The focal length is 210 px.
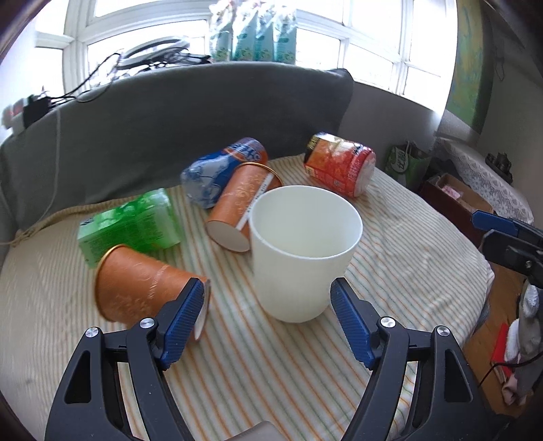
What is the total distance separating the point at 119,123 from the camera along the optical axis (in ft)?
0.811

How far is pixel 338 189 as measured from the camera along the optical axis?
0.306 metres

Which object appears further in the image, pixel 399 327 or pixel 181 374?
pixel 181 374

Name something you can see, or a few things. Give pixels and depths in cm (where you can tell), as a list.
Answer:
- white cup [303, 251]
- striped mattress [390, 271]: 21.0 cm
- grey headboard [203, 115]: 31.8 cm
- green pack [129, 227]: 17.3 cm

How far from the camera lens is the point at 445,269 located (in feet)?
0.681

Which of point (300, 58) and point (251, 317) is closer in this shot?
point (251, 317)

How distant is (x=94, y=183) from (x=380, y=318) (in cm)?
43.3

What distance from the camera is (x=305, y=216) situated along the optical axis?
0.163 metres

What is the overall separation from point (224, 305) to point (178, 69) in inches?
13.96

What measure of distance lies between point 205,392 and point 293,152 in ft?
1.521

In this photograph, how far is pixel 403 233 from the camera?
0.847 ft

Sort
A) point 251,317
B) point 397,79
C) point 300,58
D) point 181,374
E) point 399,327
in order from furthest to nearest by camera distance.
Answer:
point 397,79
point 300,58
point 251,317
point 181,374
point 399,327

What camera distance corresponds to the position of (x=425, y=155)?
65.8 centimetres

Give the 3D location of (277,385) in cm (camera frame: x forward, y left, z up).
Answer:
(12.7, -0.7, -12.3)

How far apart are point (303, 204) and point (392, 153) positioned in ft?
2.180

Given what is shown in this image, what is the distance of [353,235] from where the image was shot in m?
0.132

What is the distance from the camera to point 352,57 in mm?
1038

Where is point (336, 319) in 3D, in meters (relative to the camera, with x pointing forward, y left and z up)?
(0.170, -0.063, -0.086)
